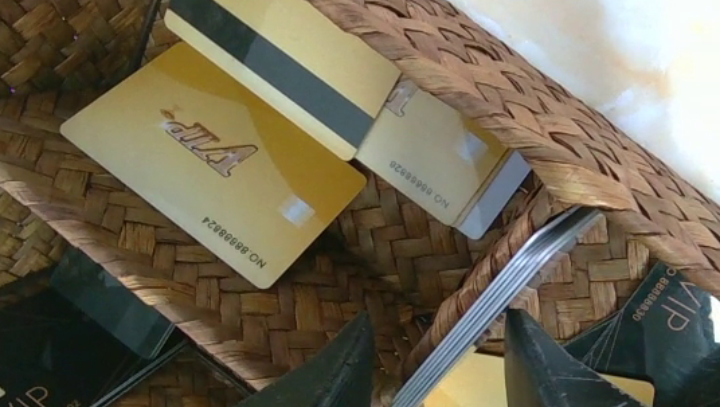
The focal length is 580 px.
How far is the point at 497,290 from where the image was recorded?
0.436ft

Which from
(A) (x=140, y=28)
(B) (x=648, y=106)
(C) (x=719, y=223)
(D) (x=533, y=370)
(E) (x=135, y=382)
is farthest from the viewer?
(E) (x=135, y=382)

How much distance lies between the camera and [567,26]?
0.171 m

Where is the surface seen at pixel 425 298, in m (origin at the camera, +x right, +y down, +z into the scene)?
(0.023, 0.034, 0.203)

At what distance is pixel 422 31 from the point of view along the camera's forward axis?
0.133 m

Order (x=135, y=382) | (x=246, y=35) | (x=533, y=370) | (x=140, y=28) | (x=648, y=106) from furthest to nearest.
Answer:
(x=135, y=382), (x=140, y=28), (x=246, y=35), (x=648, y=106), (x=533, y=370)

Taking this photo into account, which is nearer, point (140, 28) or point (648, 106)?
point (648, 106)

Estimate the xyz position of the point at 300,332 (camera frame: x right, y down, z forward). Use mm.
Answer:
(-17, 39, 175)

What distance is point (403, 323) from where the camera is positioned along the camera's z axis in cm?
19.6

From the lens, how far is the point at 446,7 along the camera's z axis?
6.84 inches

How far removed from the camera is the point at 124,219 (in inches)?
7.03

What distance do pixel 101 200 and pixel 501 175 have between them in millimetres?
117

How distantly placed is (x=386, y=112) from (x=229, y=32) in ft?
0.192

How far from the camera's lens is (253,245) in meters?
0.183

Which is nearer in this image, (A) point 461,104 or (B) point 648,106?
(A) point 461,104

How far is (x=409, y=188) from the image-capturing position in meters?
0.182

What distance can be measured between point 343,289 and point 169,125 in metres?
0.075

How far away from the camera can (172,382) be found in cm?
25.8

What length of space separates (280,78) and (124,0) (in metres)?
0.058

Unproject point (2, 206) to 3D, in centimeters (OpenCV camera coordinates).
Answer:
(-12.0, 0.2, 21.5)

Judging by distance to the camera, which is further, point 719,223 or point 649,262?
point 649,262

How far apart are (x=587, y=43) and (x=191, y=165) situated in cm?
12.7

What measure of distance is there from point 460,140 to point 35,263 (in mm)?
176
